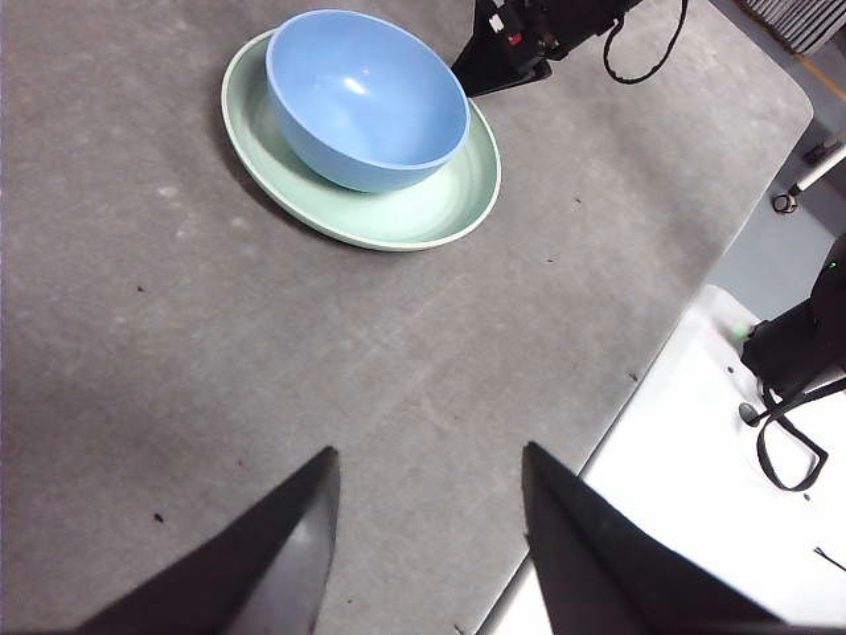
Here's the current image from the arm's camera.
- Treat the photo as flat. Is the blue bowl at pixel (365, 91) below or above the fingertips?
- above
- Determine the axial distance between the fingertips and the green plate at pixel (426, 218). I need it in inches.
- 13 inches
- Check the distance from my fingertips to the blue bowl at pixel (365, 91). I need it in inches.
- 15 inches
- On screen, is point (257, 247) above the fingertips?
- yes
